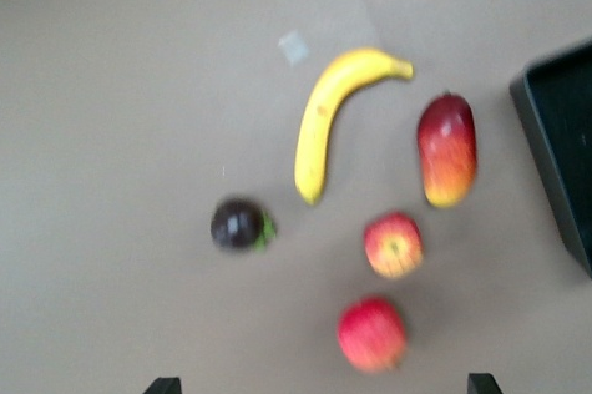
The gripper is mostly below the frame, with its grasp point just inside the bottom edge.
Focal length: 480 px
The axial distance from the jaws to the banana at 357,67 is 362 mm.
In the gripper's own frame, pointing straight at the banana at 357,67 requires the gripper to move up.
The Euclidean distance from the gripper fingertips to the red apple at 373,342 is 384 mm.
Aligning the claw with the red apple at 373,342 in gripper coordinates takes 25 mm to the right and 124 mm down.
